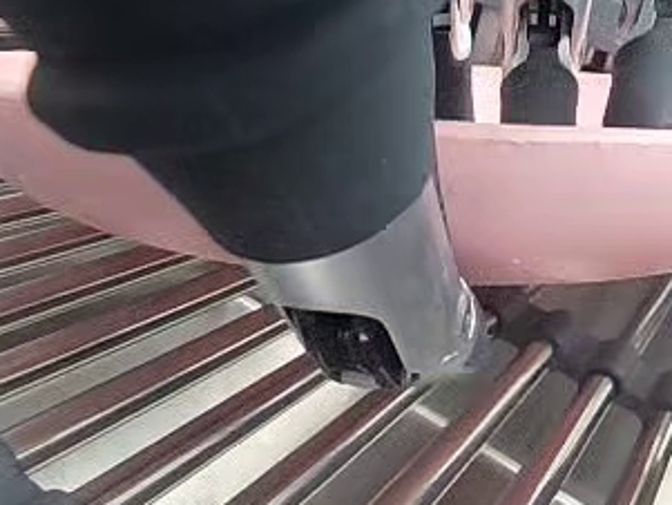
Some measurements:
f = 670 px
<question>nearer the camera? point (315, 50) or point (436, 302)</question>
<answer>point (315, 50)</answer>
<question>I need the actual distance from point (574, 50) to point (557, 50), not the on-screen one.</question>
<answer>0.005 metres</answer>
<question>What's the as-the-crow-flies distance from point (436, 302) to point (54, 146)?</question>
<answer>0.063 metres</answer>
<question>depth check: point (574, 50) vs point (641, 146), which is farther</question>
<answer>point (574, 50)</answer>
